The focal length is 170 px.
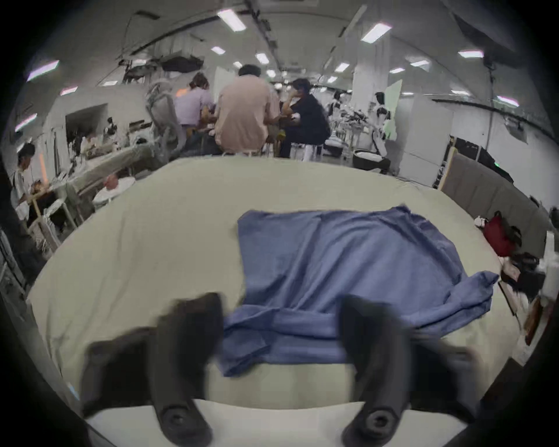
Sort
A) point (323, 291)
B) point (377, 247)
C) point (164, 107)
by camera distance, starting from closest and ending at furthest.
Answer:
point (323, 291) → point (377, 247) → point (164, 107)

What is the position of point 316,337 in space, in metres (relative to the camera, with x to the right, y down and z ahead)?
(0.048, 0.153, 0.185)

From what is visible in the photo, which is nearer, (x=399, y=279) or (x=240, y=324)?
(x=240, y=324)

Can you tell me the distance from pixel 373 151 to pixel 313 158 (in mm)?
1261

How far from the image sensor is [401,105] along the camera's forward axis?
2213 millimetres

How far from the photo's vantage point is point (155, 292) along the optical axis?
0.215 metres

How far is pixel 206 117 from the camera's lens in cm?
126.3

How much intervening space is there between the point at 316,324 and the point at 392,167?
3.731 metres

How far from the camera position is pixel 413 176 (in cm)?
250.5

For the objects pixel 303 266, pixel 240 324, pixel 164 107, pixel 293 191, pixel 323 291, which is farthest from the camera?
pixel 164 107

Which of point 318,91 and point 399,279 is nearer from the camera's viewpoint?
point 399,279

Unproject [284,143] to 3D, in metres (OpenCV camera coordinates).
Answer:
(0.061, -1.049, 1.999)

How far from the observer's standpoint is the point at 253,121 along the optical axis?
108.9 cm

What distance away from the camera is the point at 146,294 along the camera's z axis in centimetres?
20.8

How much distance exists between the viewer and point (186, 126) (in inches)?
48.35

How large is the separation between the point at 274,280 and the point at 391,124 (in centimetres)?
393.7

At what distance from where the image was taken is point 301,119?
160.9 centimetres

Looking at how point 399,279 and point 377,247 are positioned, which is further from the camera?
point 377,247

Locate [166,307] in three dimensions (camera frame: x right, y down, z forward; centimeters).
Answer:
(-17.9, 13.1, 20.0)

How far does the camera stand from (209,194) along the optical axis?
51.8 centimetres

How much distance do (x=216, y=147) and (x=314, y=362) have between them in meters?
1.682

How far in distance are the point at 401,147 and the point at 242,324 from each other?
3680 mm

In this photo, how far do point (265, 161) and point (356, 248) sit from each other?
2.323 feet
